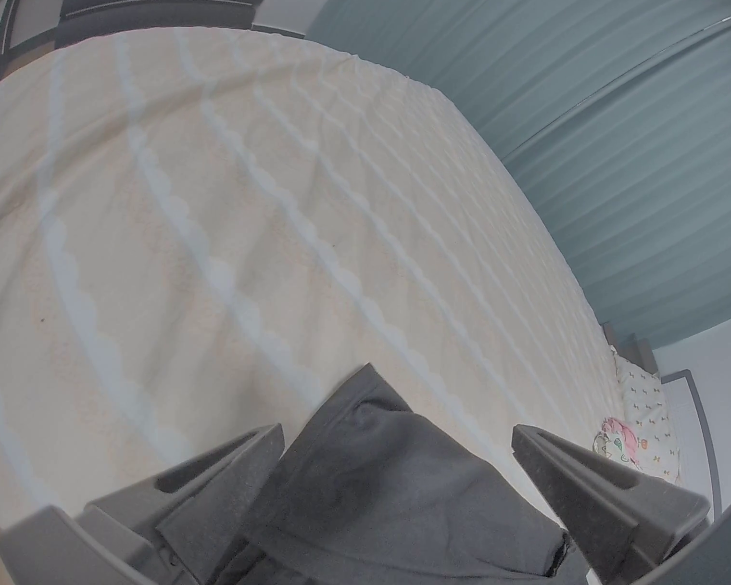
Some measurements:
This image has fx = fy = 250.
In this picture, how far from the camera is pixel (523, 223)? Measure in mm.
about 658 millimetres
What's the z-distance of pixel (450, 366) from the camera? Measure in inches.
about 8.9 inches
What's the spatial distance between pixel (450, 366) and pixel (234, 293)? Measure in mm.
about 193 millimetres
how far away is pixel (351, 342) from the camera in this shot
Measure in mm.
about 178 millimetres
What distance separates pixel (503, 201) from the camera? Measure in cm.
about 62.3 centimetres
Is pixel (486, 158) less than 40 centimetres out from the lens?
no
